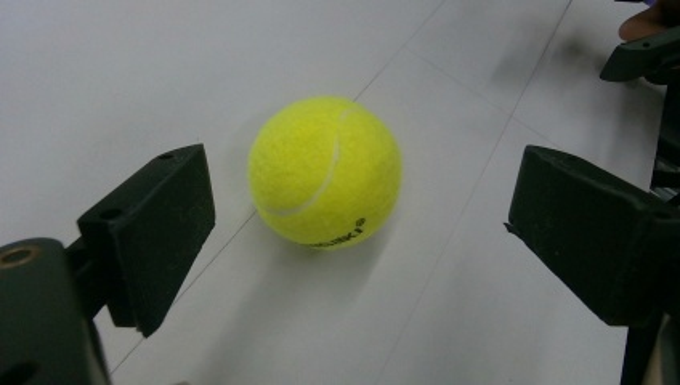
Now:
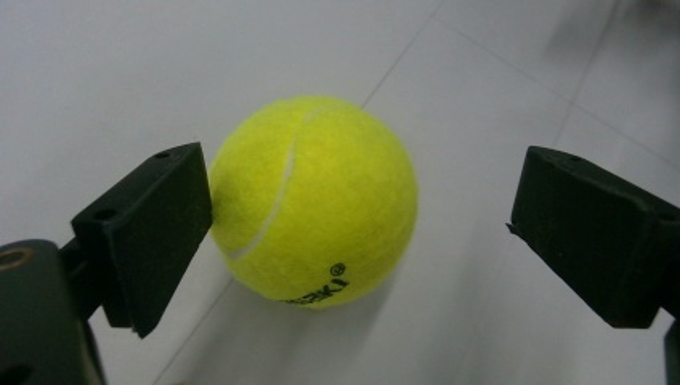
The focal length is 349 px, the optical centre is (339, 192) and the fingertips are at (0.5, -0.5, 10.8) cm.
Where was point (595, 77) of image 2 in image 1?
[530, 99]
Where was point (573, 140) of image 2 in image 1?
[510, 143]
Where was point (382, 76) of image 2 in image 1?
[363, 88]
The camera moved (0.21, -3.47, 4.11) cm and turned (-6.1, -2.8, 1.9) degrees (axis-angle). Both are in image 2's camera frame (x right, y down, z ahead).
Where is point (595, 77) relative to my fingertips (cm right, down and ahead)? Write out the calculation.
Match in image 1: (530, 99)
Lens distortion: small
With the camera's turn undone = (530, 99) rotated by (6.1, 2.8, -1.9) degrees = (556, 47)
Parallax in x = 556 - 595 = -39 px
Pixels from centre = 556 - 339 = 217 px
Depth = (focal length × move right - pixels from centre × move ahead) / parallax = (349 × 0.21 - 217 × 4.11) / (-39) = (73.29 - 891.87) / (-39) = -818.58 / (-39) = 21.0 cm
Right of the camera ≈ 15.6 cm
Down from the camera ≈ -7.0 cm
Offset = (right, down, depth) - fingertips = (15.6, -7.0, 21.0) - (0.5, -0.5, 10.8) = (15.1, -6.5, 10.2) cm
Would closing now pinch that exact spot? no
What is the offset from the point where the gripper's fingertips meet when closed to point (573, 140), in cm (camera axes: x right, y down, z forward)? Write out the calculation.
Match in image 1: (510, 143)
Lens distortion: small
With the camera's turn undone = (510, 143) rotated by (6.1, 2.8, -1.9) degrees = (533, 96)
Parallax in y = 96 - 140 = -44 px
Pixels from centre = 96 - 192 = -96 px
Depth = (focal length × move down - pixels from centre × move ahead) / parallax = (349 × (-3.47) - (-96) × 4.11) / (-44) = (-1211.03 - (-394.56)) / (-44) = -816.47 / (-44) = 18.6 cm
Right of the camera = (x - centre x) × depth / focal length = (573 - 339) × 18.6 / 349 = 12.5 cm
Down from the camera = (y - centre y) × depth / focal length = (140 - 192) × 18.6 / 349 = -2.8 cm
Offset = (right, down, depth) - fingertips = (12.5, -2.8, 18.6) - (0.5, -0.5, 10.8) = (12.0, -2.3, 7.8) cm
Would closing now pinch that exact spot? no
